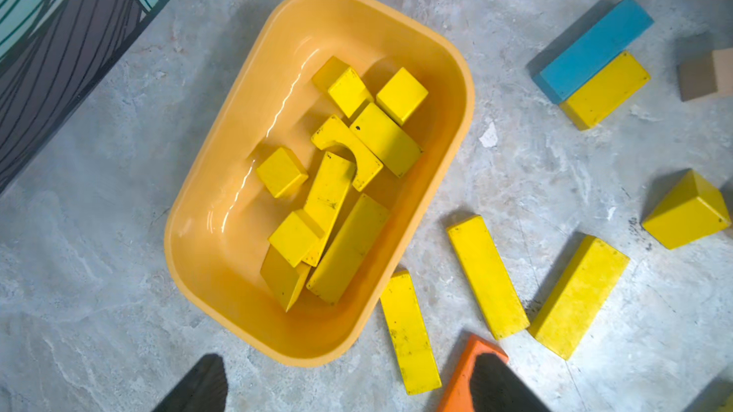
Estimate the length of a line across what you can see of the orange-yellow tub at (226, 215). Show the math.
Real size ≈ 24.4 cm
Edge pixels: (232, 331), (400, 13)
Size in pixels = √((400 - 232)² + (331 - 13)²) = 360 px
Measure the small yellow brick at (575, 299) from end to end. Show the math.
Real size ≈ 8.9 cm
Edge pixels: (547, 347), (609, 245)
Size in pixels = √((609 - 547)² + (347 - 245)²) = 119 px
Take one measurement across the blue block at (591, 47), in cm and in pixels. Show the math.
Real size ≈ 2.8 cm
Edge pixels: (581, 36), (605, 64)
Size in pixels = √((605 - 581)² + (64 - 36)²) = 37 px
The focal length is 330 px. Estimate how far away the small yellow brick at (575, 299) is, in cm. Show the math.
Depth = focal length × real size / size in pixels = 330 × 8.9 / 119 = 24.7 cm
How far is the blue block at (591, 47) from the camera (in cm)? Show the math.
Depth = focal length × real size / size in pixels = 330 × 2.8 / 37 = 25.0 cm
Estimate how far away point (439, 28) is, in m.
0.297
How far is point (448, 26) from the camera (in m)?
0.297
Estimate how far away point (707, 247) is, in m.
0.265
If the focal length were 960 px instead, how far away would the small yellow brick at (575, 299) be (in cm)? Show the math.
Depth = focal length × real size / size in pixels = 960 × 8.9 / 119 = 71.8 cm
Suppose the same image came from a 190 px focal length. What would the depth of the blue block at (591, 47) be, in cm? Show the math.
Depth = focal length × real size / size in pixels = 190 × 2.8 / 37 = 14.4 cm
